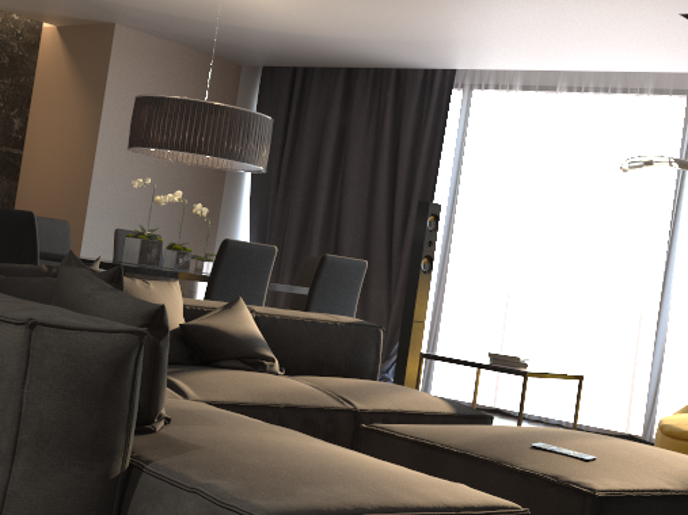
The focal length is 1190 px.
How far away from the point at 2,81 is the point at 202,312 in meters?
5.44

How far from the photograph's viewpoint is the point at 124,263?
22.1 feet

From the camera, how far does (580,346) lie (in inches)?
331

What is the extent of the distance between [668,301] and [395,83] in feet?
9.36

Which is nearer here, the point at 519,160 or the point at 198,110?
the point at 198,110

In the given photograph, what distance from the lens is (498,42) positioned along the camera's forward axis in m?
7.67

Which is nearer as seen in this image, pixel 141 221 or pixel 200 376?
pixel 200 376

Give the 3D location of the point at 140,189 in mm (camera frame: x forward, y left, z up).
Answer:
(9523, 1558, 533)

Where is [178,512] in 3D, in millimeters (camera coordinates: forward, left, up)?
(2508, 334, -523)

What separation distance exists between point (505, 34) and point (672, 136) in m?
1.59

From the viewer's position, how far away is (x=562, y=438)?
12.2 ft

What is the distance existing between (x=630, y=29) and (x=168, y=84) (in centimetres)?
417

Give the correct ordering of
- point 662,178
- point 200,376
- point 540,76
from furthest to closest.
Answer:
point 540,76, point 662,178, point 200,376

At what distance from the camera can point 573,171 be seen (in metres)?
8.58

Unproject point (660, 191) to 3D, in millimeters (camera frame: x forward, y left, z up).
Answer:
(8185, -2216, 463)

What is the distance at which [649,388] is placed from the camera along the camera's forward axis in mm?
8064

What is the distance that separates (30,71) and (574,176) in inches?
174

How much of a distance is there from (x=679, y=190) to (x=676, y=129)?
0.45 m

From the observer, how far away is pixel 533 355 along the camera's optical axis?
8.70m

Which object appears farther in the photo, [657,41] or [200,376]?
[657,41]

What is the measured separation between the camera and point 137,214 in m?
9.53

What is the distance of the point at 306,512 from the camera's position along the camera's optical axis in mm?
2363

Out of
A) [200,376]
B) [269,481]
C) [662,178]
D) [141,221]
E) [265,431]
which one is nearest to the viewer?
[269,481]
